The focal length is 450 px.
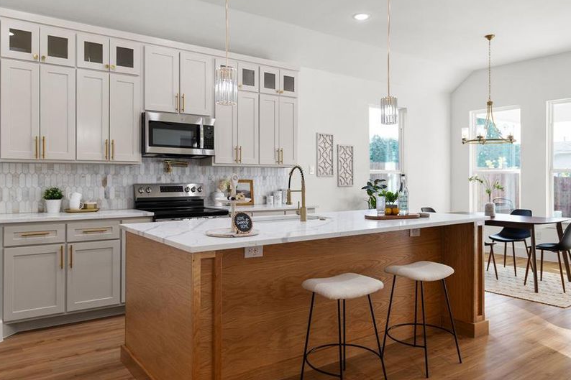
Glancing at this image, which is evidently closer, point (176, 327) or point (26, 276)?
point (176, 327)

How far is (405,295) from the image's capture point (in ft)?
11.6

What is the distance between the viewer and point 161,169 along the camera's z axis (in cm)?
505

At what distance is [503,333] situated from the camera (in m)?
3.64

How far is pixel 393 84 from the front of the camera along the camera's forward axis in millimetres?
7292

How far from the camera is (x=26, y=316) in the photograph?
373cm

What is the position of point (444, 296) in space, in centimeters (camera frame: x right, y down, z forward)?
(132, 89, 377)

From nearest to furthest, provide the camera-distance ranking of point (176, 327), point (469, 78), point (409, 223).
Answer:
point (176, 327), point (409, 223), point (469, 78)

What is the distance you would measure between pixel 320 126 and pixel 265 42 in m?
1.47

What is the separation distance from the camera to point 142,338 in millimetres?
2848

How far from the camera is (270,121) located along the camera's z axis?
17.9 ft

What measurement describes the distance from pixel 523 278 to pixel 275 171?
134 inches

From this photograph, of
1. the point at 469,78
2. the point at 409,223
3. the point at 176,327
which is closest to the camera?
the point at 176,327

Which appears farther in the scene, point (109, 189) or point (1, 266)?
point (109, 189)

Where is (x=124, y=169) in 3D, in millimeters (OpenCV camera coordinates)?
(-1696, -220, 4812)

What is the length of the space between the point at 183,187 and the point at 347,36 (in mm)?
2874

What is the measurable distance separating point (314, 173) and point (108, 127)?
287 centimetres

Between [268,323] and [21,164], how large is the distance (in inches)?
117

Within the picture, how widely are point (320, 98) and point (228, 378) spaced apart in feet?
14.9

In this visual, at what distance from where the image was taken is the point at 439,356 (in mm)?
3169

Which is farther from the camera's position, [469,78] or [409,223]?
[469,78]

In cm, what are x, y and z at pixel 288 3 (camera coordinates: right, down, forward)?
(3, -195, 471)

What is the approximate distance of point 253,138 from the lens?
534 cm
